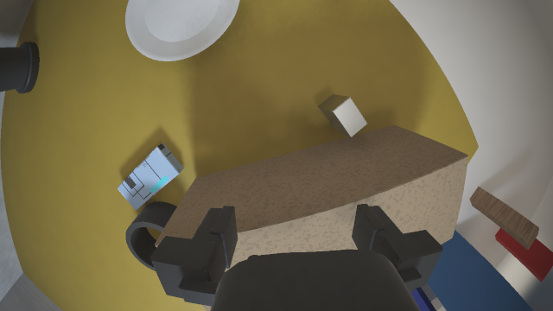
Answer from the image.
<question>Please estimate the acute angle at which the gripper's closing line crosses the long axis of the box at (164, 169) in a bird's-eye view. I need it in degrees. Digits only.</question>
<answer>35</answer>
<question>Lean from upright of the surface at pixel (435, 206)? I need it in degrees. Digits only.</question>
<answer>90</answer>
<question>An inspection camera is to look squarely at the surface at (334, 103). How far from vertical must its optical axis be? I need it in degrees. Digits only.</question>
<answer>89</answer>
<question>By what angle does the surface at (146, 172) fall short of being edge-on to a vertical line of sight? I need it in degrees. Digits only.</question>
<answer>90</answer>
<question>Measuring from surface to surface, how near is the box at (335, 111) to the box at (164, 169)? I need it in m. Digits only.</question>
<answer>0.17</answer>
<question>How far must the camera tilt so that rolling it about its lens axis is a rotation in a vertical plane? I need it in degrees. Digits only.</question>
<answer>71</answer>
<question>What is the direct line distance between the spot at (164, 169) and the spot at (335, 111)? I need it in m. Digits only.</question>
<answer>0.19</answer>
